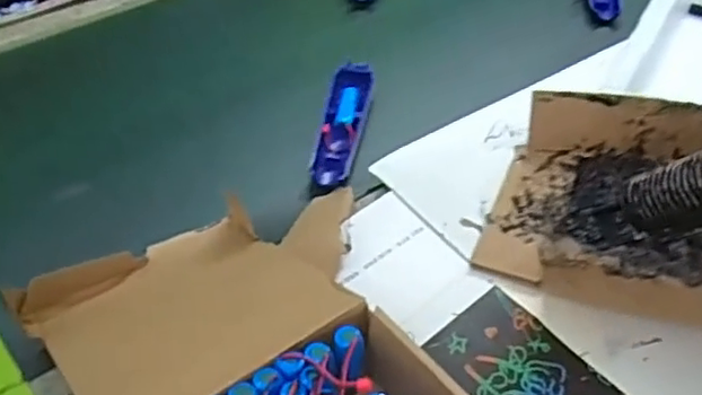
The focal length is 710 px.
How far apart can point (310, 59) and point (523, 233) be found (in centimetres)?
32.2

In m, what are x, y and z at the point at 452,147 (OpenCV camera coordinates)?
(0.083, -0.041, 0.583)

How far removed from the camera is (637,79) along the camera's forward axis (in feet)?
2.037

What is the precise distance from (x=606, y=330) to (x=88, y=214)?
1.275 ft

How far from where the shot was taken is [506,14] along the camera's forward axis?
74.6cm

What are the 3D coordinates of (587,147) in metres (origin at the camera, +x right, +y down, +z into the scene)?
(0.180, -0.038, 0.537)

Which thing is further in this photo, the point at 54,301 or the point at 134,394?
the point at 54,301

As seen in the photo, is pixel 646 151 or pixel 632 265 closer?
pixel 632 265

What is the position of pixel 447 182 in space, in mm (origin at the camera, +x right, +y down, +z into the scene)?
(75, -12, 552)

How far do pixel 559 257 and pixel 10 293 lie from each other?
1.116 feet

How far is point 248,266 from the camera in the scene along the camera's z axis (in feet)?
1.586

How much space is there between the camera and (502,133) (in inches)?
23.00

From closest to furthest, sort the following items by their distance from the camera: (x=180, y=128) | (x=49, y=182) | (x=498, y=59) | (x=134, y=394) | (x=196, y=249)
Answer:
(x=134, y=394) < (x=196, y=249) < (x=49, y=182) < (x=180, y=128) < (x=498, y=59)

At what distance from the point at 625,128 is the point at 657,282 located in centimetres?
15.3

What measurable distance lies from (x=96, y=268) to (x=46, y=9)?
15.00 inches

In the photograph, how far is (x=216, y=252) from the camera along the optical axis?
0.500 meters

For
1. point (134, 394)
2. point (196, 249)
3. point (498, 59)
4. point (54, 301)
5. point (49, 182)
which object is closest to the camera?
point (134, 394)

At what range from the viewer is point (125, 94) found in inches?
25.18

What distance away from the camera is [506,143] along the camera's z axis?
571 millimetres

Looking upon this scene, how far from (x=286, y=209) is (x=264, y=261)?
4.78 inches

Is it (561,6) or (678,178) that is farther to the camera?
(561,6)

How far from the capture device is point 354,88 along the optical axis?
634mm

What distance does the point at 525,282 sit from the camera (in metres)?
0.483
